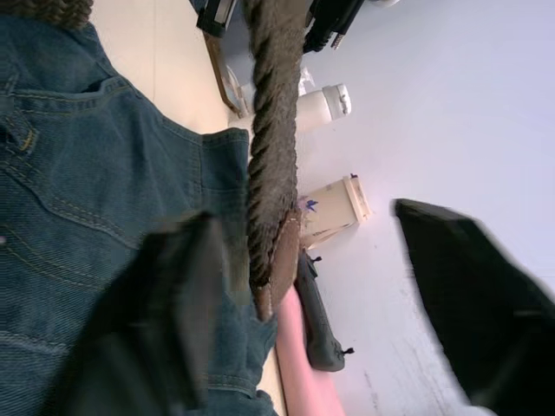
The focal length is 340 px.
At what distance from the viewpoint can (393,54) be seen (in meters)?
0.81

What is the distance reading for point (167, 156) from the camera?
12.57 inches

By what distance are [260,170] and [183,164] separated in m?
0.29

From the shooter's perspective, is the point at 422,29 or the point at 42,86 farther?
the point at 422,29

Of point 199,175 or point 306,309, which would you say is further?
point 306,309

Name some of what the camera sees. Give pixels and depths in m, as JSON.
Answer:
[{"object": "strap", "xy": [270, 130], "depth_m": 0.072}]

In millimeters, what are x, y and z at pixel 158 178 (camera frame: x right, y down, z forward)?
(-101, -20, 288)

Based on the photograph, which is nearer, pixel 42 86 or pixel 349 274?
pixel 42 86

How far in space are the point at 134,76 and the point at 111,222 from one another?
0.17 metres

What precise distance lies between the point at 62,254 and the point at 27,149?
0.05 metres

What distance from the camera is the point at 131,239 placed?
0.22 m

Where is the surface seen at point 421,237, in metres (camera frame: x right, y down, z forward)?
(0.036, 0.009, 0.086)

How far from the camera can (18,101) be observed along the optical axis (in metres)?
0.17

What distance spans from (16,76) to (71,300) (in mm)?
115

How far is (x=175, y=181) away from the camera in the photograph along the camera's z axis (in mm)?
315

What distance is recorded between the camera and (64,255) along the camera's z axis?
0.17 m

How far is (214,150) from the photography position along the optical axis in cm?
38.0

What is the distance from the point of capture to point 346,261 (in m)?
0.61
